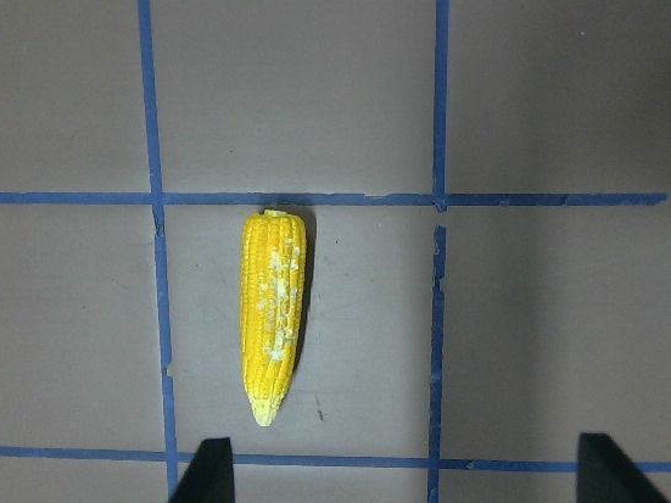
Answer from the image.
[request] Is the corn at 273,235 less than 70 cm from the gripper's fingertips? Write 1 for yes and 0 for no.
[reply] 1
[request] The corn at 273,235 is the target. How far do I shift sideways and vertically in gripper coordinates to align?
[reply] left by 7.8 cm, then up by 3.6 cm
